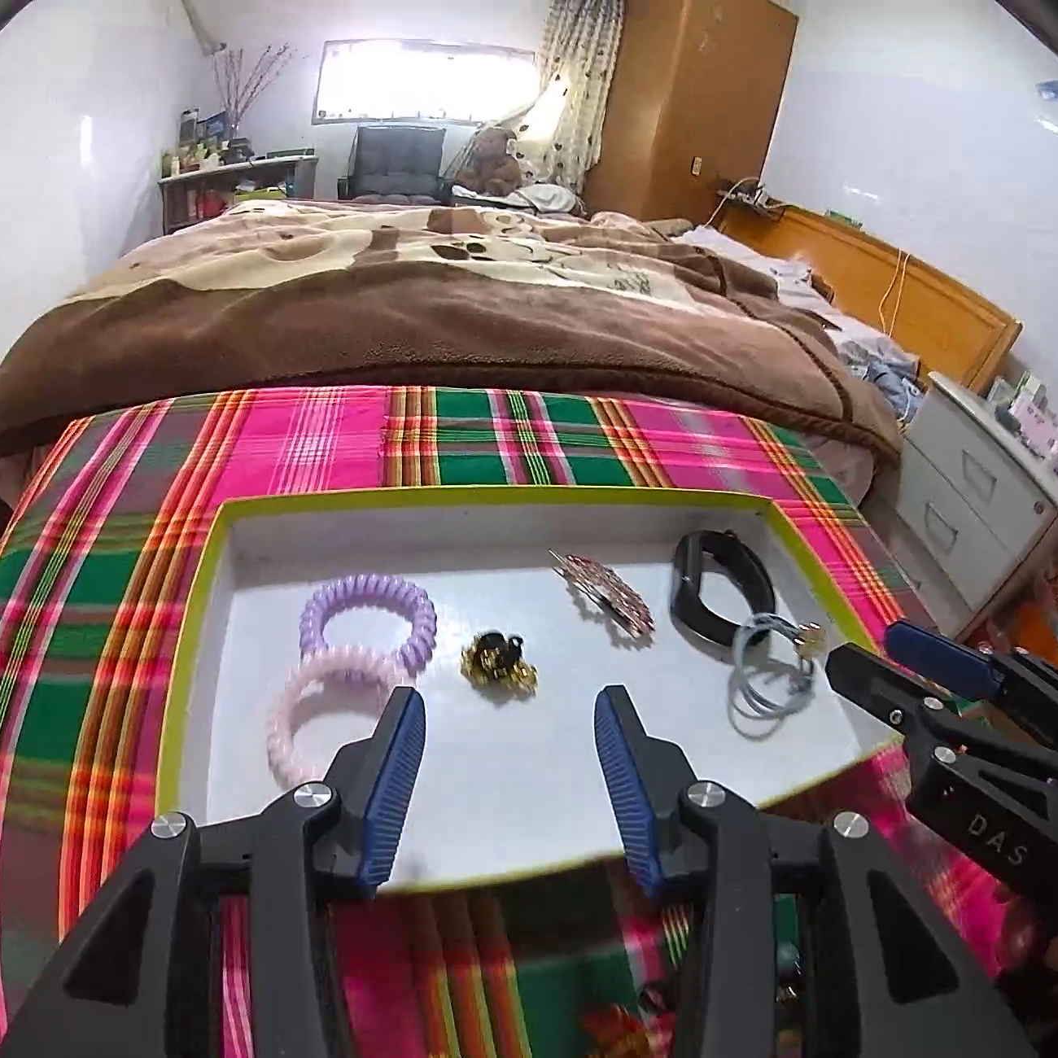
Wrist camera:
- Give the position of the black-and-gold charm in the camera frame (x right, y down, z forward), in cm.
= [-0.7, 3.3, 17.9]
